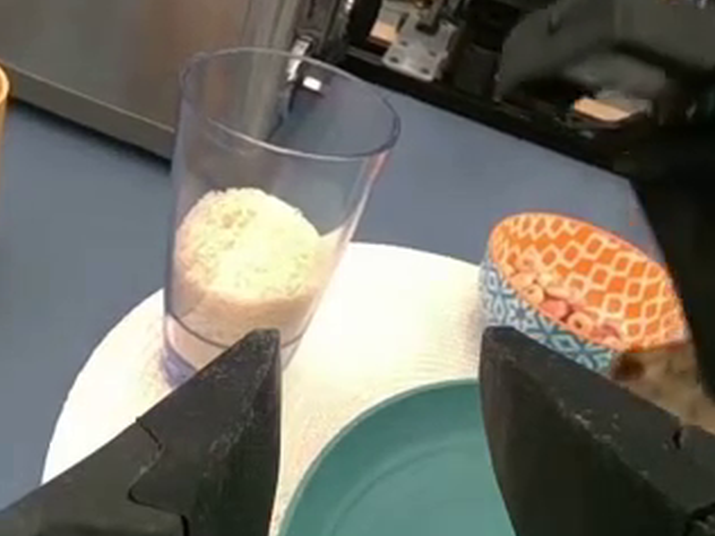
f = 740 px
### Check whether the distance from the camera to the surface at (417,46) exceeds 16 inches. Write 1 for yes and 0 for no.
1

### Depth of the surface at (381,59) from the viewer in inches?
28 inches.

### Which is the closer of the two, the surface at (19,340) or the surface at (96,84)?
The surface at (19,340).

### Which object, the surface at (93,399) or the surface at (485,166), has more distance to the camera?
The surface at (485,166).

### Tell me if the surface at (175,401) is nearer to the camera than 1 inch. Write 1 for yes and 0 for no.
0

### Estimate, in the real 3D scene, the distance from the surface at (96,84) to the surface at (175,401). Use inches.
17 inches.

